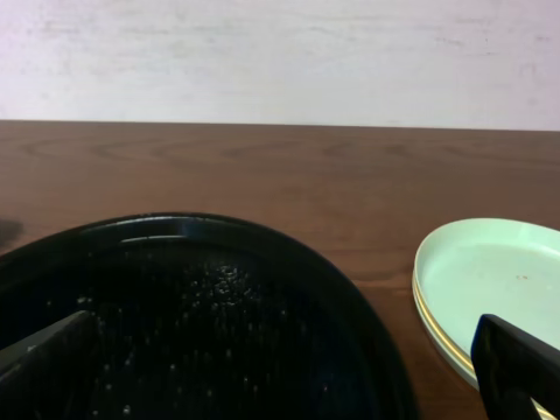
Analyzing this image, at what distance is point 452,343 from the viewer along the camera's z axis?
0.790 ft

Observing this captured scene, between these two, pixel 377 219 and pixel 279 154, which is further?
pixel 279 154

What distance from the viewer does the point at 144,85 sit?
586mm

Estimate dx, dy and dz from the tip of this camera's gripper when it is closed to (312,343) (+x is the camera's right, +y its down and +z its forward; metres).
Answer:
(0.022, 0.059, 0.169)

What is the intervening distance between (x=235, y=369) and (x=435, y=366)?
0.13 meters

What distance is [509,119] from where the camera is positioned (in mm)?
570

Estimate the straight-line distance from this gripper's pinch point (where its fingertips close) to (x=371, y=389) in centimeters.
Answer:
16.6

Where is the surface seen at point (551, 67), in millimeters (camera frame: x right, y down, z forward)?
(382, -201, 524)

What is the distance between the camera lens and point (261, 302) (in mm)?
294

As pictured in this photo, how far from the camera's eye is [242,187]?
444 mm

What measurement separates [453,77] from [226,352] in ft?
1.63

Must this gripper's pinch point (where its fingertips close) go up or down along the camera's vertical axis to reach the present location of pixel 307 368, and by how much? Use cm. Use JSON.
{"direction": "down", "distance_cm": 6.9}

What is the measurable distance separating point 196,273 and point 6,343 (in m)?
0.14

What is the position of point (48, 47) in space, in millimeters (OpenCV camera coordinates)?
(-348, -245, 565)

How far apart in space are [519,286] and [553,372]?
27.6cm

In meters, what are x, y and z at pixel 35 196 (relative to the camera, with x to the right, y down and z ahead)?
(-0.282, -0.016, 0.435)

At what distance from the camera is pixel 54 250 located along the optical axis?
0.34 meters

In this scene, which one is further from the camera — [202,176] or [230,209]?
[202,176]

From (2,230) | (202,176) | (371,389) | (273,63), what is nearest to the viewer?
(371,389)

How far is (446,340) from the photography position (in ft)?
0.80

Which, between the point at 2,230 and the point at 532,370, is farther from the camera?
the point at 2,230

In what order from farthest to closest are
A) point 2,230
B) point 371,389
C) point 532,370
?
point 2,230
point 371,389
point 532,370

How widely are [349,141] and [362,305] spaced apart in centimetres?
32.0

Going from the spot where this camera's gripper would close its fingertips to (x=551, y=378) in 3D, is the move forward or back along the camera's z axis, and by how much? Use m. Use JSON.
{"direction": "back", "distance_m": 0.027}

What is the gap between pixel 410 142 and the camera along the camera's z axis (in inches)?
21.18

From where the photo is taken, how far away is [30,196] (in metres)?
0.43

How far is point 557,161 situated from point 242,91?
0.44m
